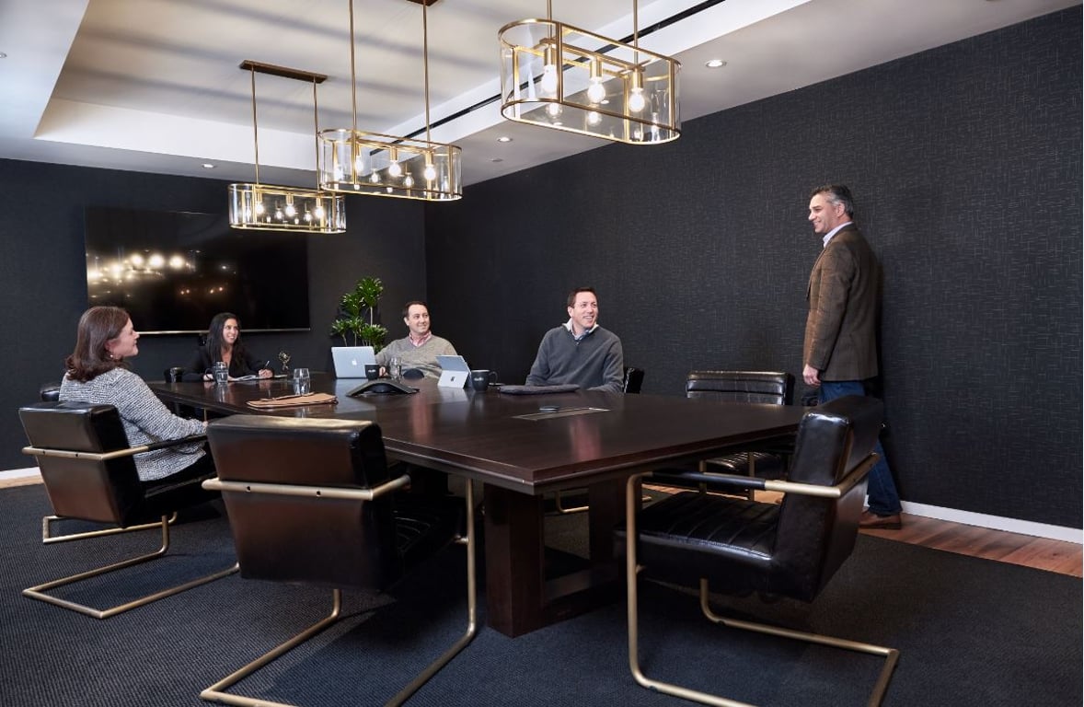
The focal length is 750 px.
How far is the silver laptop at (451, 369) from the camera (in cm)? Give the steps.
Opposite edges: (454, 354), (454, 388)
Real size ≈ 18.1 cm
Size in pixels = 388 − 354 = 34 px
Distance = focal length × real size ÷ size in pixels = 750 × 18.1 ÷ 34 = 399.3 cm
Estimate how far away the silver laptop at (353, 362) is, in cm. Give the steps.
Opposite edges: (332, 362), (376, 362)
Real size ≈ 27.6 cm
Size in pixels = 376 − 332 = 44 px
Distance = focal length × real size ÷ size in pixels = 750 × 27.6 ÷ 44 = 470.5 cm
